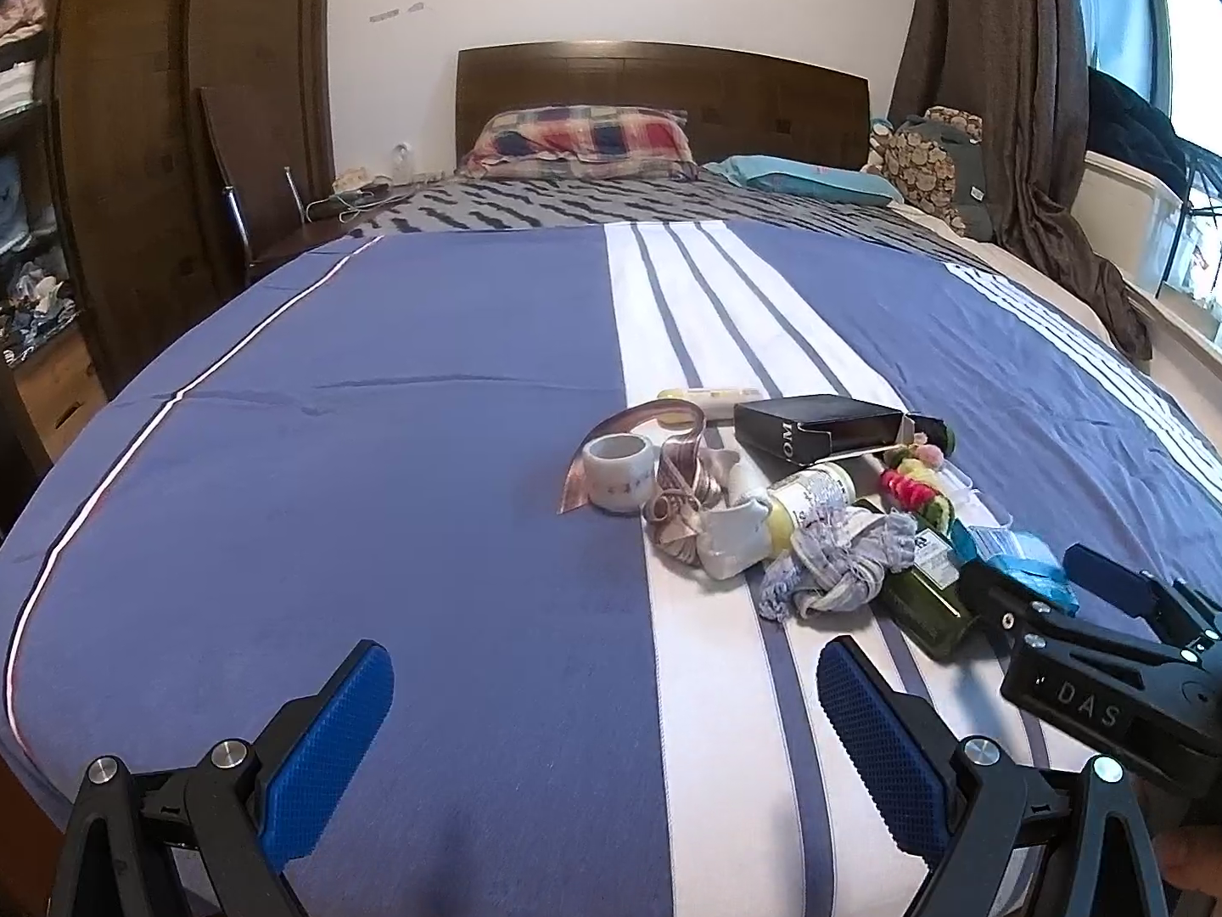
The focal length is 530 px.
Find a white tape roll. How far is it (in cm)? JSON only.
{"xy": [621, 463], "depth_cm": 23.7}
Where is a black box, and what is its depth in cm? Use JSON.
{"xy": [821, 424], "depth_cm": 23.7}
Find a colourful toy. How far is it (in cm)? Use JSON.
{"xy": [914, 480], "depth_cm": 23.3}
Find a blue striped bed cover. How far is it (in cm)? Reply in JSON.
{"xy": [395, 458], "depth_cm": 28.2}
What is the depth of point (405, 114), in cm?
143.7
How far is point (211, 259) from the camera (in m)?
1.048
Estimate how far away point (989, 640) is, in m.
0.179
